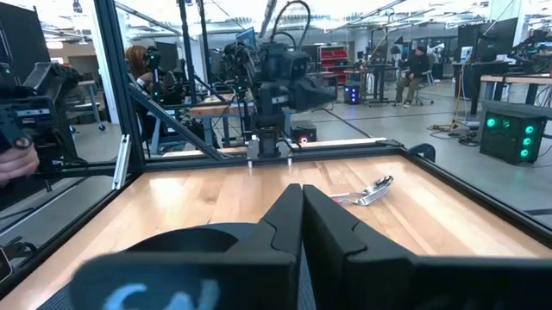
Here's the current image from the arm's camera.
(1) Which is nearer in depth, the spot at <414, 62> or the spot at <394, 191>? Answer in JSON.
Solution: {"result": "spot at <394, 191>"}
(2) Tell me which of the spot at <111, 227> and the spot at <285, 207> sits nearer to the lens. Answer in JSON.
Solution: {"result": "spot at <285, 207>"}
(3) Would you say the spot at <343, 83> is behind the spot at <459, 147>, depth-wise, from the camera's view? Answer in JSON.
Solution: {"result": true}
